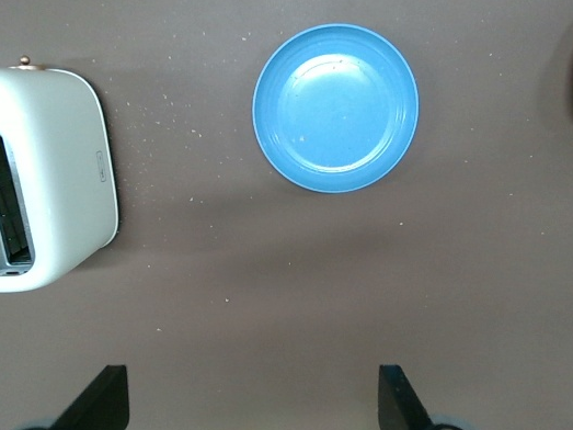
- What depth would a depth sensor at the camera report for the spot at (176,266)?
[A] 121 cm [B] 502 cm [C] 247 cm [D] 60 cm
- D
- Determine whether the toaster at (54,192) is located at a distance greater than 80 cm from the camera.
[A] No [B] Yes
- A
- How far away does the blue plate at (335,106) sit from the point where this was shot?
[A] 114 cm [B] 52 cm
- B
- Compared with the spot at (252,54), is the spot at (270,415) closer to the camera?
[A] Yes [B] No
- B
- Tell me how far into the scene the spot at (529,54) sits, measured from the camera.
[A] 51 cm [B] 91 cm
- A
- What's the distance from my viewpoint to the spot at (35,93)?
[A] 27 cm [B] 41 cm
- B
